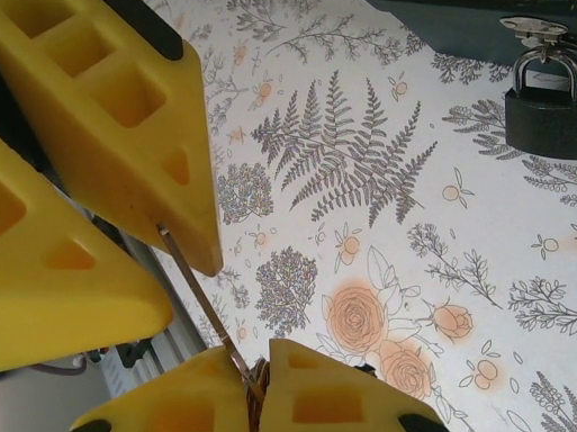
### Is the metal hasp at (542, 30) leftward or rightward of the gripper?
right

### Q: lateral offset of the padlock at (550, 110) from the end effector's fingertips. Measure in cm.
12.4 right

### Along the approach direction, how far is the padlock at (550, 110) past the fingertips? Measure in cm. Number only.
10.6

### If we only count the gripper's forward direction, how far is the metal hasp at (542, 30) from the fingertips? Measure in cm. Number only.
9.6

